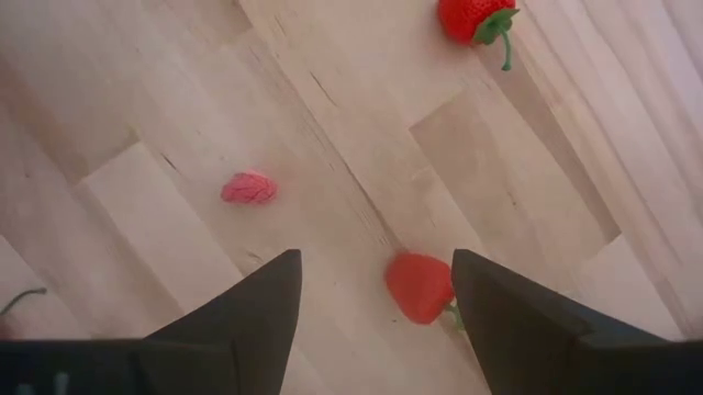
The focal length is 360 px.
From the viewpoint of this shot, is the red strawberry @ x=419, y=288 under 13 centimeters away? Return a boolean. false
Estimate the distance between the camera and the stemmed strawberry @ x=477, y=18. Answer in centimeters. 20.3 centimeters
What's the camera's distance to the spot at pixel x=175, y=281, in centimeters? 21.6 centimeters
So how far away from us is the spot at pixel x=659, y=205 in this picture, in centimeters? 26.6 centimeters
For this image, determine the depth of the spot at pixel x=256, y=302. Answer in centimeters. 7.0 centimeters
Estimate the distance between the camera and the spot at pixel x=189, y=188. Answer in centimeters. 21.4 centimeters
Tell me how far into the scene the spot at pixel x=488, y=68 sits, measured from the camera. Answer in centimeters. 24.0 centimeters
